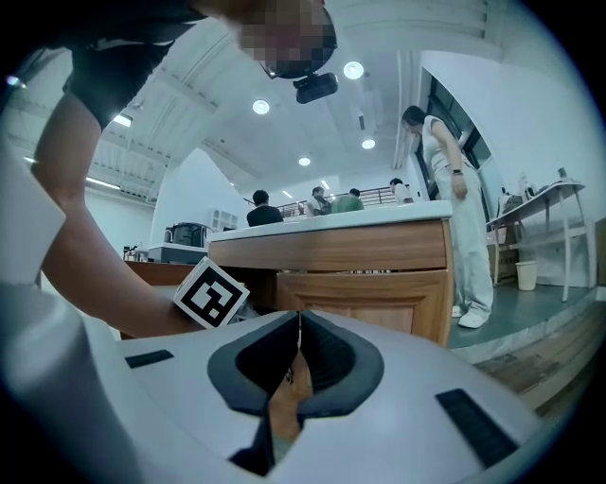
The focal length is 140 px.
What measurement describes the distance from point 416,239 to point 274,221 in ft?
4.67

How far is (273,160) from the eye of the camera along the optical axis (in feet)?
21.10

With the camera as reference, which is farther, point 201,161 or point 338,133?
point 338,133

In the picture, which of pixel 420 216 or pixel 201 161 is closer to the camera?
pixel 420 216

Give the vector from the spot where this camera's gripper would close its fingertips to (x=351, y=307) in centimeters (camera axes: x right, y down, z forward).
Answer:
(8.8, 6.0, 10.0)

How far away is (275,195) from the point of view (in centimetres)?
781.9

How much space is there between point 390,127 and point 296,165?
4523 millimetres

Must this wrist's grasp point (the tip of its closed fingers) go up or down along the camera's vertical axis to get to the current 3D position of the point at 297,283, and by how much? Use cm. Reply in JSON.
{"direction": "down", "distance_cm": 3.0}

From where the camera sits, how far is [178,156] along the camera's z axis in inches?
81.42

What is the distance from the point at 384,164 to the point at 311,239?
24.997 ft

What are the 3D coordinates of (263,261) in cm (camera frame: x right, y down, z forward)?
(-8.0, 5.2, 29.4)

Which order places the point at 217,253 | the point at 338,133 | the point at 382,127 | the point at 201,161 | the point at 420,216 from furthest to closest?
the point at 338,133, the point at 382,127, the point at 201,161, the point at 217,253, the point at 420,216

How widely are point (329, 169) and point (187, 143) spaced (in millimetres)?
6205

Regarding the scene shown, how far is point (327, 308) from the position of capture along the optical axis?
0.733ft

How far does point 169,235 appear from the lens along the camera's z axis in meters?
1.86

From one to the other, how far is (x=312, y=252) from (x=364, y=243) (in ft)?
0.29

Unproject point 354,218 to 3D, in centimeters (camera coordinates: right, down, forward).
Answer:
(8.6, -3.0, 22.0)

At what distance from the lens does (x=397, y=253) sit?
0.608ft

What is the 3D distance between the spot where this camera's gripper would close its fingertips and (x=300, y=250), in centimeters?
15.5

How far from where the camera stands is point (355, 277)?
0.680 feet

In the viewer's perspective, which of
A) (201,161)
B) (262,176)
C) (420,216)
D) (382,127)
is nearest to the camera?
(420,216)

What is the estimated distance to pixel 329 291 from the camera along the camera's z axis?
8.74 inches

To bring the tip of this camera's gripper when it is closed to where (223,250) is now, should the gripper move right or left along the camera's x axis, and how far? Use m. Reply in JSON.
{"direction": "left", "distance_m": 0.205}

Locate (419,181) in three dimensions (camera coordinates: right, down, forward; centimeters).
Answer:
(435.8, -206.7, 411.3)

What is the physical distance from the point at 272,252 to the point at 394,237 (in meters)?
0.22

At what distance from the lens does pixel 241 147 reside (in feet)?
18.20

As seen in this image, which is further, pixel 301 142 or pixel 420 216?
pixel 301 142
